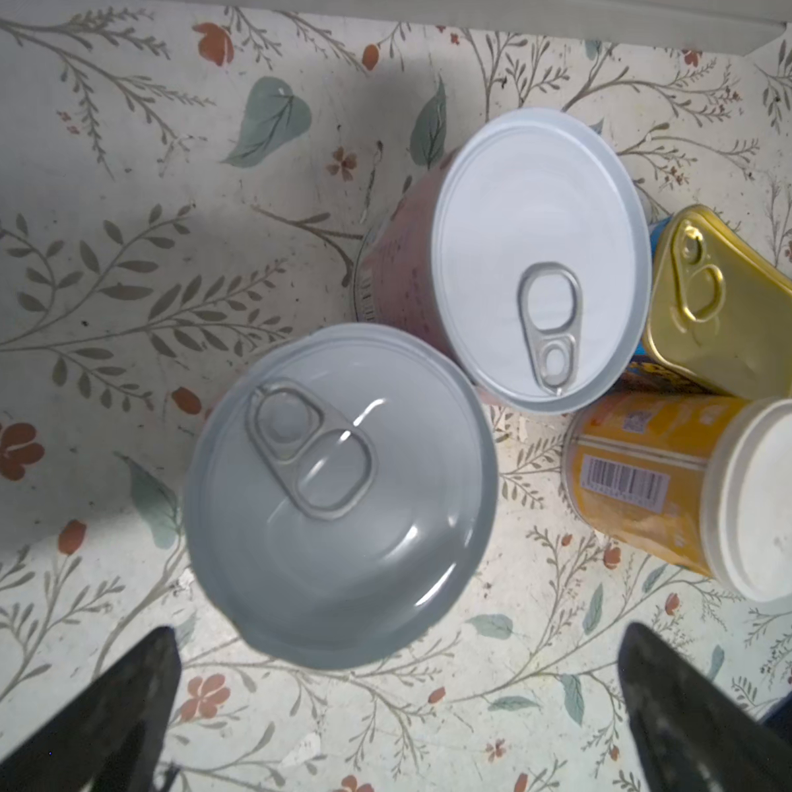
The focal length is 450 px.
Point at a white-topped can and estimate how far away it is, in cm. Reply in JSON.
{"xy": [503, 265], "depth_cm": 11.6}
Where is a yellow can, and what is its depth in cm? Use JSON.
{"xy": [706, 480], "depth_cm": 14.6}
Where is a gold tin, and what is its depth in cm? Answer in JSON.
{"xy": [732, 320], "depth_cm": 17.3}
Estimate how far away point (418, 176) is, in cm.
16.9
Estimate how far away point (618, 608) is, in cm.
22.7
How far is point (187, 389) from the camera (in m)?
0.142
